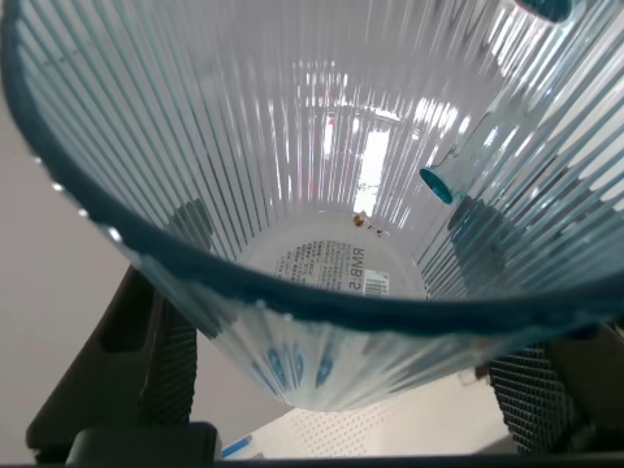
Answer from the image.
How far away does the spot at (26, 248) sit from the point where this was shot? 43.4 cm
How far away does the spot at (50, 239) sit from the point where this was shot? 43.2 cm
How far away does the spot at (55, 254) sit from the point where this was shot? 43.2 cm
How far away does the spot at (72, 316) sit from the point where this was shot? 43.6 cm
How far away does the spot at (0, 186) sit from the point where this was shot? 43.2 cm
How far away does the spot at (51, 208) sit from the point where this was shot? 43.1 cm
